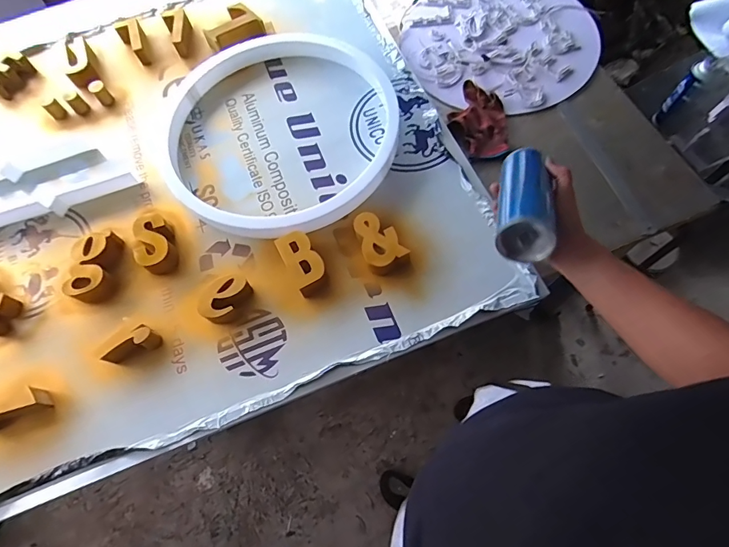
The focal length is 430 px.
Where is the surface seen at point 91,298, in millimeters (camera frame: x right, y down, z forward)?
(-511, 46, 804)

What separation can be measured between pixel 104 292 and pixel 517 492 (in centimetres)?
77.6

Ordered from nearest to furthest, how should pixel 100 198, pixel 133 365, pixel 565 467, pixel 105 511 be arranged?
pixel 565 467 → pixel 133 365 → pixel 100 198 → pixel 105 511

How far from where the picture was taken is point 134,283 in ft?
2.707

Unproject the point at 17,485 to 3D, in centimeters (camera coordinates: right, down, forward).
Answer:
(-54.2, 33.1, 67.0)

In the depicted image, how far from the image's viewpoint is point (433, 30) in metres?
1.072

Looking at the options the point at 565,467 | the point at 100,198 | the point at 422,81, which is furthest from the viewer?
the point at 422,81

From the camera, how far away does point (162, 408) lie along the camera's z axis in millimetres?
722

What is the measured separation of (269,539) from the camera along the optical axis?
4.353ft

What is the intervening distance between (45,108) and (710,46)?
189.0 centimetres

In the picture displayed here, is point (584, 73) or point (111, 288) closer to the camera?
point (111, 288)

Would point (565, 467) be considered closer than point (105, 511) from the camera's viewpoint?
Yes

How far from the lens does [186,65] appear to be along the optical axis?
41.61 inches

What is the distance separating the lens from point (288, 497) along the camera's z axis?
136.4 cm

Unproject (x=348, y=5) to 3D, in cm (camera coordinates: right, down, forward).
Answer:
(-4.1, -69.7, 111.3)

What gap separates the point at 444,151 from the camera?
88.6cm

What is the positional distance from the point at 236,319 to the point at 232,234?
17.8cm

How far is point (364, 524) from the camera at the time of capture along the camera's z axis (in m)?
1.315

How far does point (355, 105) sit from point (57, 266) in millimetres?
701

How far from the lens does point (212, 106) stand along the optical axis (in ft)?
3.259

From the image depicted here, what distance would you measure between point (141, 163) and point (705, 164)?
52.03 inches

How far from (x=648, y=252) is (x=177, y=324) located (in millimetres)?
1428

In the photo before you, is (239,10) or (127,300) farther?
(239,10)
